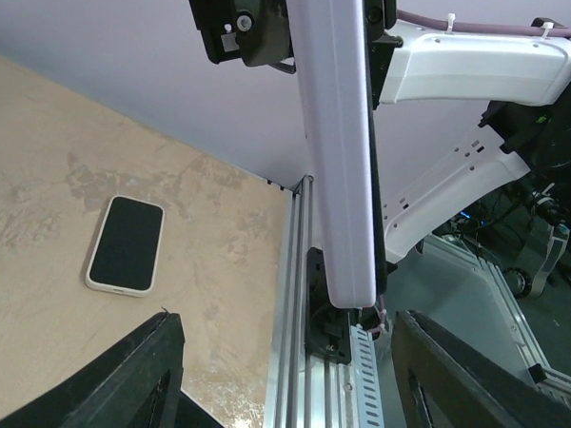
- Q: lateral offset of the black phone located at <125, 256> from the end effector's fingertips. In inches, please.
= 7.8 left
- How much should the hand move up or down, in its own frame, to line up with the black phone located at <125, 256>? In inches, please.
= 7.3 down
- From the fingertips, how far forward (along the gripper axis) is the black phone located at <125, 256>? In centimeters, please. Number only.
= 30.9
